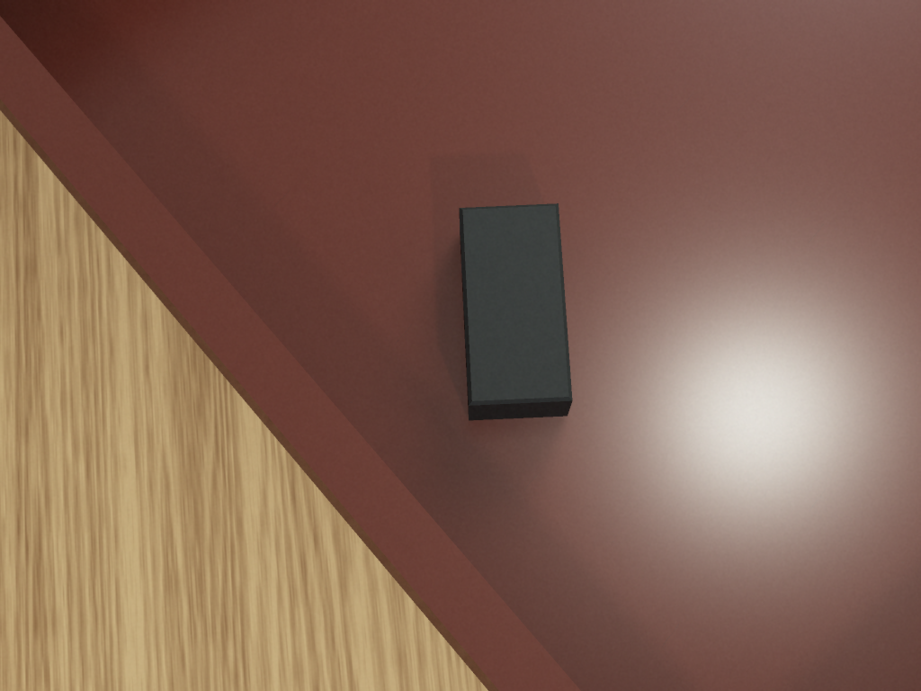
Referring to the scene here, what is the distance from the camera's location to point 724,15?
0.392 m

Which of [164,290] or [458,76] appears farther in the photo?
[458,76]

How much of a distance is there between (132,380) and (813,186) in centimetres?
20.5

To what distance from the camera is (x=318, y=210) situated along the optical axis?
0.375 metres

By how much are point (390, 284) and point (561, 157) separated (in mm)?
64

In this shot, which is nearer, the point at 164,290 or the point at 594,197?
the point at 164,290

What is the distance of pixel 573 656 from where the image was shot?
339 mm

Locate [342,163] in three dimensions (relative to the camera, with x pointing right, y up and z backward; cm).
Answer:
(-3.5, 5.4, -37.9)

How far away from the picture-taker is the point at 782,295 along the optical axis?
367 mm

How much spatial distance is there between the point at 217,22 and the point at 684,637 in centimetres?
22.7

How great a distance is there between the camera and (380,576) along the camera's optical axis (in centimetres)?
34.9

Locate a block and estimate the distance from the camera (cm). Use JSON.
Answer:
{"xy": [514, 312], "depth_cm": 34.5}

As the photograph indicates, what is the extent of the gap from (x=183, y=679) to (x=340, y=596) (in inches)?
1.84

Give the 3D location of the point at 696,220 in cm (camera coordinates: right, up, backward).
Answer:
(6.9, 3.6, -37.3)

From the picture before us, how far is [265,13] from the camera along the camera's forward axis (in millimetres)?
393

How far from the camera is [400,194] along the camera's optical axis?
1.235ft

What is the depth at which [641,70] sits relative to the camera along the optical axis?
38.7 centimetres

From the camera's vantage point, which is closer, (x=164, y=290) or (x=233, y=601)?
(x=164, y=290)
